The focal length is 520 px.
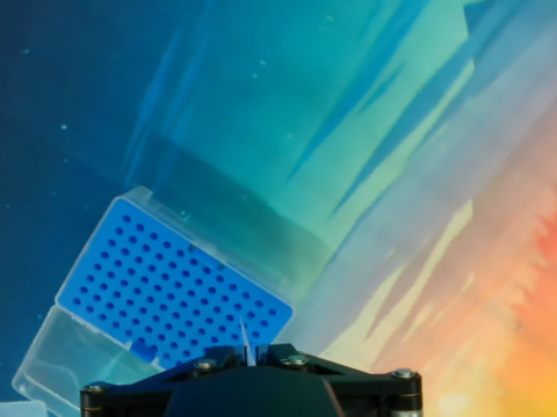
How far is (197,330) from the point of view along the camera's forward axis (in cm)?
31.0

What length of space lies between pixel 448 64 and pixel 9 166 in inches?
10.63

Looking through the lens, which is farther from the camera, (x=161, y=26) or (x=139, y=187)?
(x=139, y=187)

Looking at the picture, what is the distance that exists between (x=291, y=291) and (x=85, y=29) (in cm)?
20.1

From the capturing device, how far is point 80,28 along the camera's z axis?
0.303m

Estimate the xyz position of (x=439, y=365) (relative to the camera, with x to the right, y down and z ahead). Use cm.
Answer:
(10.3, 10.1, 34.0)

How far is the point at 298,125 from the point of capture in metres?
0.308

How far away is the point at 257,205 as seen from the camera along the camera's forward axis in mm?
322

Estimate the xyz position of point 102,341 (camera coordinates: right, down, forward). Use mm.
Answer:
(-119, 90, 350)

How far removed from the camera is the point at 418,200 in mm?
314

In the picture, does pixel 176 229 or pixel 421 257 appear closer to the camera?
pixel 176 229

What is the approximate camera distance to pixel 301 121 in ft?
1.007

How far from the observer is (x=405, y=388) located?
12.7 centimetres

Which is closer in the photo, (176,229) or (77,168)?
(176,229)

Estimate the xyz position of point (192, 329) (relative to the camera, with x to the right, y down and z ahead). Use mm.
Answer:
(-52, 72, 310)

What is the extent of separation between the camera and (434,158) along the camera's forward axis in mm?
307

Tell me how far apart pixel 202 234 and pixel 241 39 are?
11.9 cm

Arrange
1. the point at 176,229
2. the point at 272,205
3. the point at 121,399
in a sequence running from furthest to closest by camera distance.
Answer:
1. the point at 272,205
2. the point at 176,229
3. the point at 121,399

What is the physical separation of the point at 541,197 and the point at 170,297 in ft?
0.729

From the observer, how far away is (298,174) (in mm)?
315

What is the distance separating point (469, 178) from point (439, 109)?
44 millimetres

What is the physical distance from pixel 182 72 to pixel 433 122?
147 millimetres

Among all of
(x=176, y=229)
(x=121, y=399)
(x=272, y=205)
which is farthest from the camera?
(x=272, y=205)
